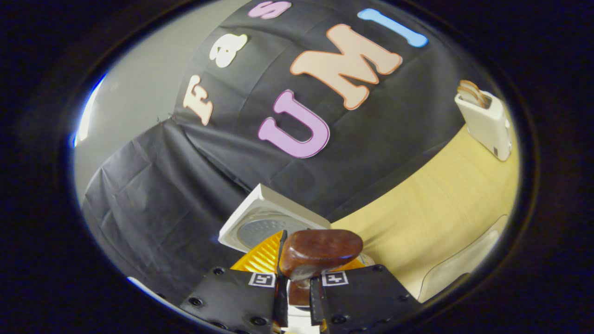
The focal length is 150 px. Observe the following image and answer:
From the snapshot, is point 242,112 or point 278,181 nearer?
point 242,112

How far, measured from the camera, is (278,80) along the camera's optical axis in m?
0.479

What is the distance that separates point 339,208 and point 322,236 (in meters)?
0.742

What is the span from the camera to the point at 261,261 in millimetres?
84

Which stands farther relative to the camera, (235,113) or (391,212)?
(235,113)

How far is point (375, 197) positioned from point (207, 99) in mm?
1061

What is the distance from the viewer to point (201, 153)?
84.8 cm

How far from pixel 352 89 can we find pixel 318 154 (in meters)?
0.336

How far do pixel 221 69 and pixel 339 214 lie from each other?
3.505 feet

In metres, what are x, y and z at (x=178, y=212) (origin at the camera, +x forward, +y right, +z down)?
(0.582, -0.635, 0.250)

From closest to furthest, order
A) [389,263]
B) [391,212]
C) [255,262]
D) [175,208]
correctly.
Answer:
[255,262]
[389,263]
[391,212]
[175,208]

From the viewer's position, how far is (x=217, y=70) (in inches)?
19.61

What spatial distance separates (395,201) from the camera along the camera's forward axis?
1.473 ft

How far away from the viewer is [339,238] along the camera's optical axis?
0.061 metres

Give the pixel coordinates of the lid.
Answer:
[267,222]

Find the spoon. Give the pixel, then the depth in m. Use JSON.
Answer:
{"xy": [320, 253], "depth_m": 0.054}

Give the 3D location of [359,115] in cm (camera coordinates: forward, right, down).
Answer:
(48.3, 23.2, -23.7)

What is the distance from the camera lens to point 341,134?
1.826 feet

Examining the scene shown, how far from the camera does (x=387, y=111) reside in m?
0.438
